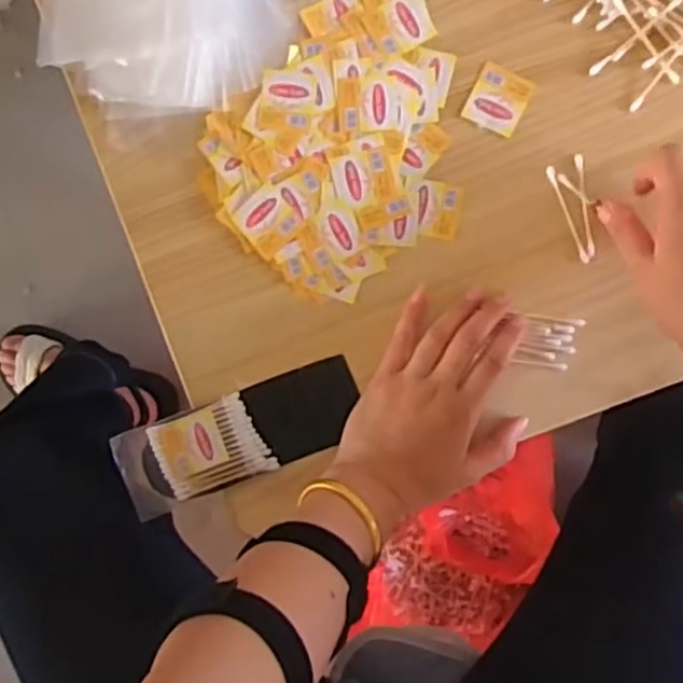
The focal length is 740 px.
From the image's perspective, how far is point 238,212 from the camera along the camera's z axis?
531mm

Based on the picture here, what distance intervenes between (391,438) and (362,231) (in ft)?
0.488

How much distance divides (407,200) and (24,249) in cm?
74.1

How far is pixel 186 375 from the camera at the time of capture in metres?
0.543

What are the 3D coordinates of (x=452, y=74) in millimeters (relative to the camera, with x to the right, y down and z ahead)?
(78, -188, 533)

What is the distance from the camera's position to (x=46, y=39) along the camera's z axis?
0.535 m

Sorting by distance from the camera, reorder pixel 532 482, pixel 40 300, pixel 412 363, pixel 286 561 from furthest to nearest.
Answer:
pixel 40 300 → pixel 532 482 → pixel 412 363 → pixel 286 561

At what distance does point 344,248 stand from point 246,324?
91mm

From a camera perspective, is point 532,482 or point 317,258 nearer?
point 317,258

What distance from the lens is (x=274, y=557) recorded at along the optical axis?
396 mm

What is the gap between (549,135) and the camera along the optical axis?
0.527 m

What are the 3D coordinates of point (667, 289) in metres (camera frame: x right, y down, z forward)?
(0.193, -0.031, 0.451)

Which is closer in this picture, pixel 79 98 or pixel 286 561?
pixel 286 561

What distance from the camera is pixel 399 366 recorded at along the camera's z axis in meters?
0.513

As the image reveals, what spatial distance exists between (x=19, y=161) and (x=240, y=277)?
68.3 centimetres

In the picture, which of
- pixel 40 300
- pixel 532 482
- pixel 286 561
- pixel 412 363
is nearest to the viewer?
pixel 286 561

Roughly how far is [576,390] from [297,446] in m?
0.202

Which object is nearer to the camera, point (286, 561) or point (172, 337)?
point (286, 561)

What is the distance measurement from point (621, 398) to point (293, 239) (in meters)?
0.255

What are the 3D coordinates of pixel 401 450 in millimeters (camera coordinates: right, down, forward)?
(40, 74, 502)

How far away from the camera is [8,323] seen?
3.459 ft

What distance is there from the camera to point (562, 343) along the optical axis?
525mm

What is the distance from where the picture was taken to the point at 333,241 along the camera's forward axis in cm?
53.1
